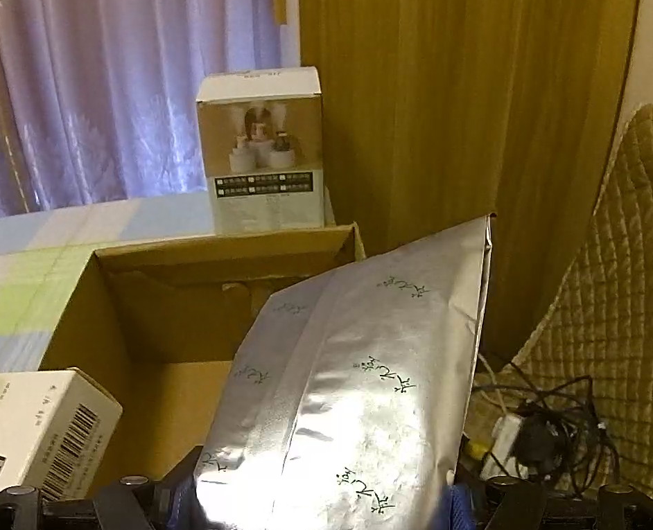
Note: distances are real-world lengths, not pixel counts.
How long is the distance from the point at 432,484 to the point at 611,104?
80.6cm

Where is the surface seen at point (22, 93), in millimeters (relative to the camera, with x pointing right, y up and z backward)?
(-911, 554, -1331)

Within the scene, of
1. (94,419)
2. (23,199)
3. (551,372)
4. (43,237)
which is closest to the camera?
(94,419)

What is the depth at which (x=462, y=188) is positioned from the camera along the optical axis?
0.778 metres

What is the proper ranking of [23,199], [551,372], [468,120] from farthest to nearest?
[23,199] > [551,372] > [468,120]

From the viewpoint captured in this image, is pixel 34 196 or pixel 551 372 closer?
pixel 551 372

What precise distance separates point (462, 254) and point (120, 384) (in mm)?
357

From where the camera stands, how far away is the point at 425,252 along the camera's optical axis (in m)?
0.144

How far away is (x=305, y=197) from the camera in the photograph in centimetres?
58.6

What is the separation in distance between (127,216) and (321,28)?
365 millimetres

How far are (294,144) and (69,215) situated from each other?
37.8 centimetres

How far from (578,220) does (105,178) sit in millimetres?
1385

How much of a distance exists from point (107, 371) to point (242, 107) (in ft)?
0.969

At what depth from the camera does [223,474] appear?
105 millimetres

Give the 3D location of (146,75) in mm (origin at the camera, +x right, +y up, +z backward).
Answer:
(-526, 576, -1415)

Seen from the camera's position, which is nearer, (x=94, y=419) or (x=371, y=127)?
(x=94, y=419)

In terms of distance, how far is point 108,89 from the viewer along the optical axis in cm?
143.3

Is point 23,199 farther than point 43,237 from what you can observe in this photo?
Yes

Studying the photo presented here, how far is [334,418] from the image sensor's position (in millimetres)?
110

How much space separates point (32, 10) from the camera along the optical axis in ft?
3.989

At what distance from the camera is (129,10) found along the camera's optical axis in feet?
4.242

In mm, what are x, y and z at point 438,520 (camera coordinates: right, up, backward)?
(23, -52, -95)

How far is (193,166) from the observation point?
1.592 metres
